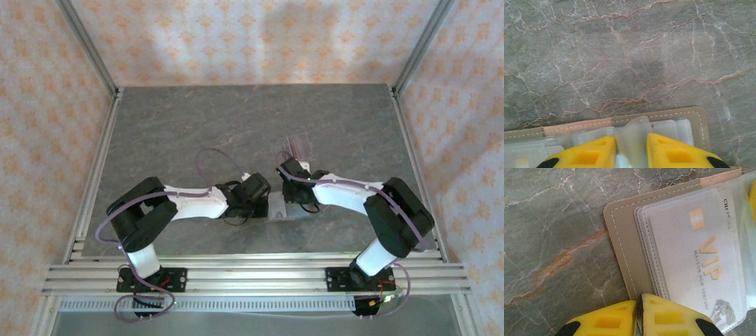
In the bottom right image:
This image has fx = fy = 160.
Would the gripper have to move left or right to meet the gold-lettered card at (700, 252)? Right.
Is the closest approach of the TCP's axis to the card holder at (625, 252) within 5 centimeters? Yes.
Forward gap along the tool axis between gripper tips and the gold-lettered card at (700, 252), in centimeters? About 1.0 centimeters.
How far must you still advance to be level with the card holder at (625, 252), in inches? About 0.2 inches.
